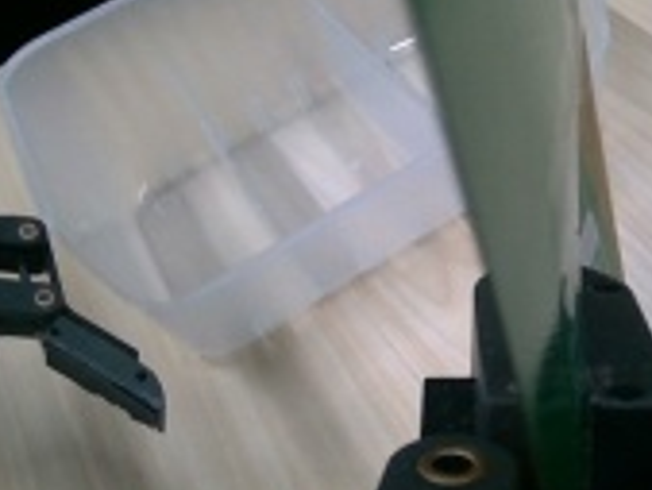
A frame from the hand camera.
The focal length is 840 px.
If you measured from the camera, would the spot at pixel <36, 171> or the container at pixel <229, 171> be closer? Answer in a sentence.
It looks like the spot at pixel <36, 171> is nearer.
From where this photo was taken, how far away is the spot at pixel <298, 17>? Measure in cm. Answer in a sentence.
The camera is 42.8 centimetres from the spot at pixel <298, 17>.
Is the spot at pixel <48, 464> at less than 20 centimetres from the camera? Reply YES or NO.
NO.
